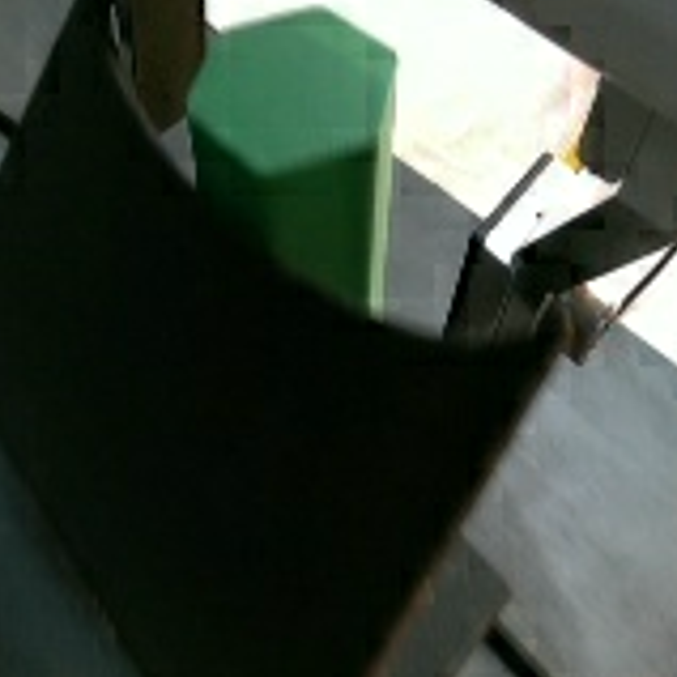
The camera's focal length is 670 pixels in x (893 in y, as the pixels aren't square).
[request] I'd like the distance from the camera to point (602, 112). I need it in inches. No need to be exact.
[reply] 4
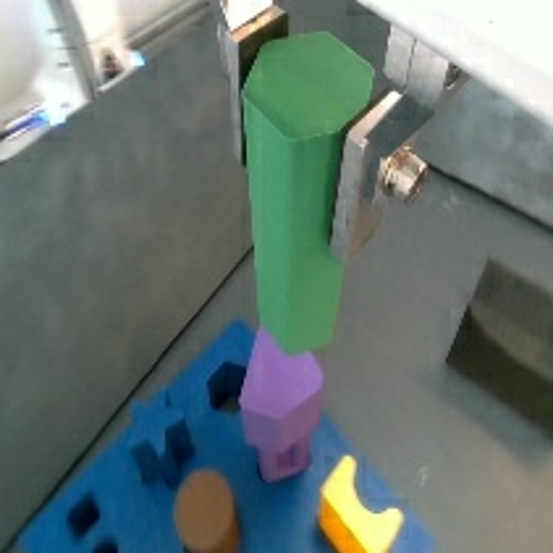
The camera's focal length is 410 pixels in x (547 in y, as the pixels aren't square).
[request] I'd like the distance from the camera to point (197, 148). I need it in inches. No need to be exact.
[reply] 19
